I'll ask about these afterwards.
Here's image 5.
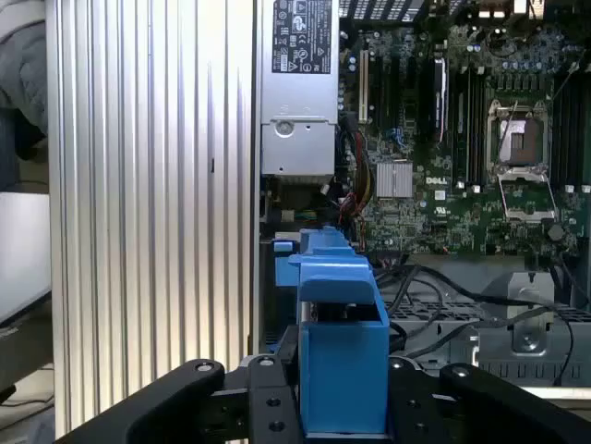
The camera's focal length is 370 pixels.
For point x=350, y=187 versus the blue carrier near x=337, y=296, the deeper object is point x=350, y=187.
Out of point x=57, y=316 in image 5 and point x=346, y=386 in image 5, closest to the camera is point x=346, y=386 in image 5.
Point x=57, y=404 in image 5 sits 0.470 metres from the camera.
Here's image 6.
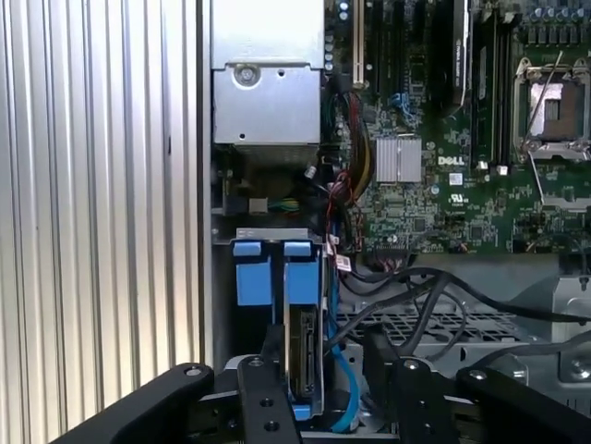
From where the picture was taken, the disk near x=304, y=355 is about 0.238 metres away.
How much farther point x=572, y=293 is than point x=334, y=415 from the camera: 0.051 metres.
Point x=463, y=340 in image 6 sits 0.297 metres from the camera.
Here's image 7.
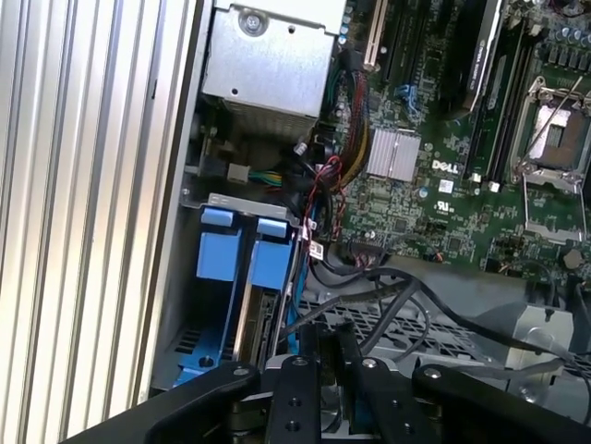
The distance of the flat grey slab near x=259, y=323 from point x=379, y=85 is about 0.241 metres.
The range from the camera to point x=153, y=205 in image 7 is 0.345 metres.
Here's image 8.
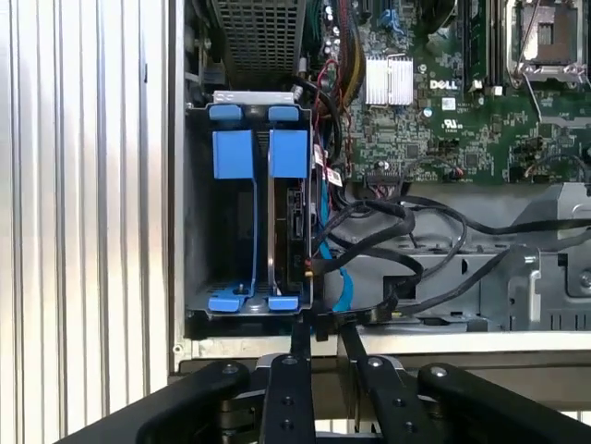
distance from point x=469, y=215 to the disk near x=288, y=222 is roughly 0.234 metres
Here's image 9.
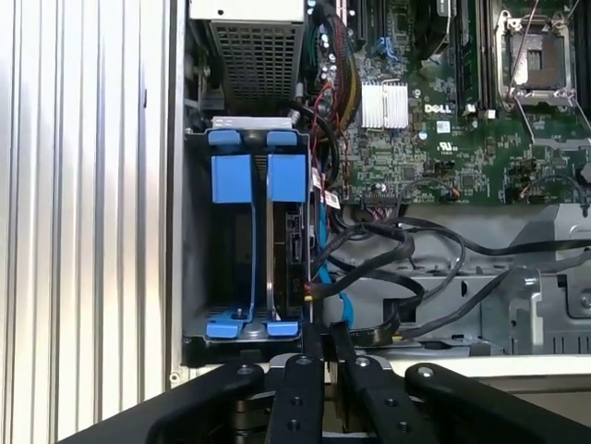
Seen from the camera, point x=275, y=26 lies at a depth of 0.201 metres.
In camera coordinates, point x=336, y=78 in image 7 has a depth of 0.298 metres.
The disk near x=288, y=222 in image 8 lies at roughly 0.208 metres from the camera.
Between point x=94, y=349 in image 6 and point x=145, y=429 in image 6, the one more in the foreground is point x=145, y=429 in image 6.
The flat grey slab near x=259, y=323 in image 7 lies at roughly 0.221 metres from the camera.
